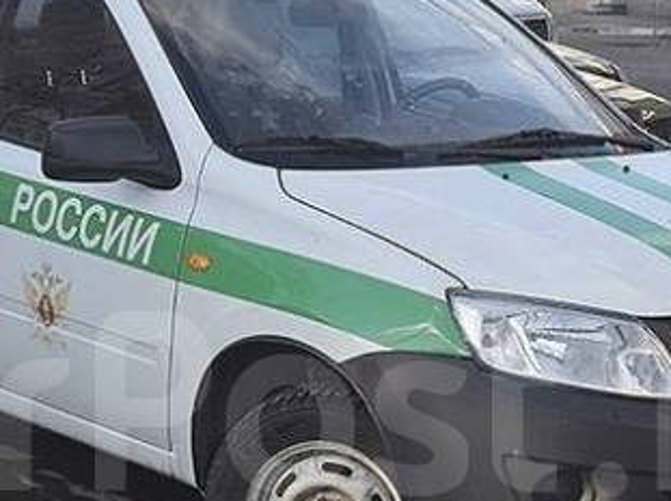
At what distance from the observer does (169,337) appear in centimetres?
444

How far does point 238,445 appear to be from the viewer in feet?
14.0

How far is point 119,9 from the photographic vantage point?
489 centimetres

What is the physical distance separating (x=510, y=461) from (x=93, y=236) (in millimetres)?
1348

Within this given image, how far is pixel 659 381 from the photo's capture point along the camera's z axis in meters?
3.89

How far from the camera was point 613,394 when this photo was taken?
387cm

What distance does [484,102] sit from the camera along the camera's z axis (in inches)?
199

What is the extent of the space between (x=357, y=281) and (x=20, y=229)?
123 centimetres

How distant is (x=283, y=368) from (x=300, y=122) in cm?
75

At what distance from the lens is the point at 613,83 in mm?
9346

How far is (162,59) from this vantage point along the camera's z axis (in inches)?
186

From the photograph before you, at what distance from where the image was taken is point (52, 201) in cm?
478

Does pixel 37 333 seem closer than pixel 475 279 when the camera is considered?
No

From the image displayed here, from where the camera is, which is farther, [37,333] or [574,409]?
[37,333]

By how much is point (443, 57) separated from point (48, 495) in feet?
5.79

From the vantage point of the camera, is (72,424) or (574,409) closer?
(574,409)

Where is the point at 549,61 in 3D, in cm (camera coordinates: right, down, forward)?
(67, -59, 559)

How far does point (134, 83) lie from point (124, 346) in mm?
718

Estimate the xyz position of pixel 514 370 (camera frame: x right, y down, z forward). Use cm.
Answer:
(39, 26, 389)

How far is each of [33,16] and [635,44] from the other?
25.0 metres

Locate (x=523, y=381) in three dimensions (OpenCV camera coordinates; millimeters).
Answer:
(403, 280, 3873)
